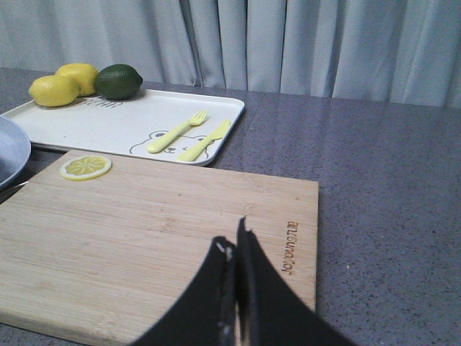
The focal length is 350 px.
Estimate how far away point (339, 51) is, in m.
0.704
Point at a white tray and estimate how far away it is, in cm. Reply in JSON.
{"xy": [96, 124], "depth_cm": 59.1}
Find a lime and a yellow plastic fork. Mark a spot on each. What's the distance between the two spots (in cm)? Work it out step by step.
Lime: at (117, 82), depth ≈ 66.1 cm
Yellow plastic fork: at (157, 145), depth ≈ 51.5 cm
Offset across the image ≈ 16.1 cm
Depth offset = 66.1 − 51.5 = 14.6 cm
Straight-line distance = √(offset across the image² + depth offset²) = √(16.1² + 14.6²) = 21.7 cm
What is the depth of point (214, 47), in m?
0.751
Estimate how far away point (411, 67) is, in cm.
67.9
